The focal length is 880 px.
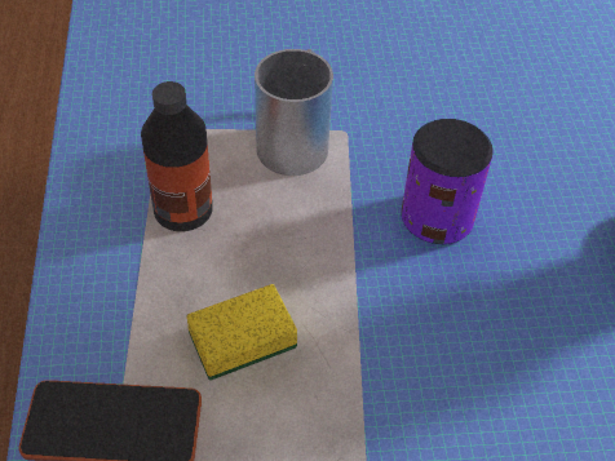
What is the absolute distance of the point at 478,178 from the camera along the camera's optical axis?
814 millimetres

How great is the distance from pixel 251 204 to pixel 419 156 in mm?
192

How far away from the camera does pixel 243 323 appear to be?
78.6cm

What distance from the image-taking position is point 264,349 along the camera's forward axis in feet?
2.568

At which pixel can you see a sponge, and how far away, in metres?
(242,331), 0.781 metres

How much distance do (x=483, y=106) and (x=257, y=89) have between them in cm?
28.8

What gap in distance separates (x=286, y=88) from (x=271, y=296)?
249 mm

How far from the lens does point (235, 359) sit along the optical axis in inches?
30.50

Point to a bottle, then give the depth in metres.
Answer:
[177, 160], 0.801 metres

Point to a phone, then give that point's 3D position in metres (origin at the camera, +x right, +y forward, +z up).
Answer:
[111, 424], at (-0.165, 0.748, -0.163)

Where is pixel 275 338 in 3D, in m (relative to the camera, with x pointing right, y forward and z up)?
(-0.028, 0.779, -0.095)

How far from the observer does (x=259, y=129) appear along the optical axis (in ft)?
2.986

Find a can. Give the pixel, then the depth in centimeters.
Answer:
[445,180], 80.6 centimeters

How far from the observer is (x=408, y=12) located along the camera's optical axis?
1.111 m

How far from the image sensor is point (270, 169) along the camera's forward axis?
93.8cm

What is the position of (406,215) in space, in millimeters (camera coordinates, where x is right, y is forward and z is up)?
(98, 881, 16)

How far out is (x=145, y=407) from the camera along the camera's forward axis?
0.758 m
